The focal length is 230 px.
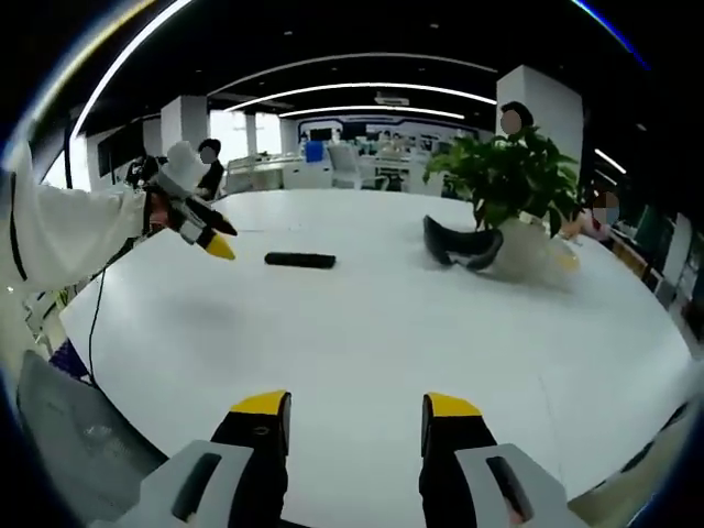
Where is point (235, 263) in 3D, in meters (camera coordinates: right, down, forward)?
(-0.264, -0.045, 0.470)

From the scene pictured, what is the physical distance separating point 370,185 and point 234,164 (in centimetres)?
159.9

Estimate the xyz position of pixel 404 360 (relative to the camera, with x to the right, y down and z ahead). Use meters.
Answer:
(0.061, 0.093, 0.268)

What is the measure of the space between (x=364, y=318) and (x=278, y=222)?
1.633 feet

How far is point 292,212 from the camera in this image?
2.520ft

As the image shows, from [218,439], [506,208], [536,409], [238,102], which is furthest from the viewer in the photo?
[238,102]

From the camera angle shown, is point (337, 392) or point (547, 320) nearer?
point (337, 392)

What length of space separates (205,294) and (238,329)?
5.50 inches

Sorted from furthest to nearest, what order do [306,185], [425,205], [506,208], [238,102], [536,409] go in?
[238,102] > [306,185] > [425,205] > [506,208] > [536,409]

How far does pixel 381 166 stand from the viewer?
106.65 inches

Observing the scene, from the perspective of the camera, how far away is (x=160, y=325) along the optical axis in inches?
11.62

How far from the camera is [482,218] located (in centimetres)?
44.7

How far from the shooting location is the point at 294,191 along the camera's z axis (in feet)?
3.574

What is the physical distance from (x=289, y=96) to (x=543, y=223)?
6.040 meters

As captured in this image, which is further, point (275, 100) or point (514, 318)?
point (275, 100)

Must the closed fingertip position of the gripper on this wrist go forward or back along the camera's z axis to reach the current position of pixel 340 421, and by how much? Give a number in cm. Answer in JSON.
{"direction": "forward", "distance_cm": 7.4}

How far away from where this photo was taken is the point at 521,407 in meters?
0.191

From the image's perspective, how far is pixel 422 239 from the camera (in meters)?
0.572

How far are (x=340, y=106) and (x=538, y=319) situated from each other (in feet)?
20.315

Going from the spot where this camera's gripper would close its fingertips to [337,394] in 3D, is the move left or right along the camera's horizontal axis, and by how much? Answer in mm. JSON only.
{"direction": "left", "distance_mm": 30}

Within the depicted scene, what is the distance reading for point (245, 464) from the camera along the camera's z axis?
5.2 cm

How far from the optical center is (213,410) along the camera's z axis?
0.195 m

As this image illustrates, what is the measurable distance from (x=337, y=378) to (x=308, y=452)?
92mm

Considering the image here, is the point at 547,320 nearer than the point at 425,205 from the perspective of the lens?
Yes

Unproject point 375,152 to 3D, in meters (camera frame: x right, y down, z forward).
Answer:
(0.455, -2.821, 4.410)

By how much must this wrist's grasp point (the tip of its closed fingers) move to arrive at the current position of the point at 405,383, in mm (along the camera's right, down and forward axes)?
(46, 57, 112)

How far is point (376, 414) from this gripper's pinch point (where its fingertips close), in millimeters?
112
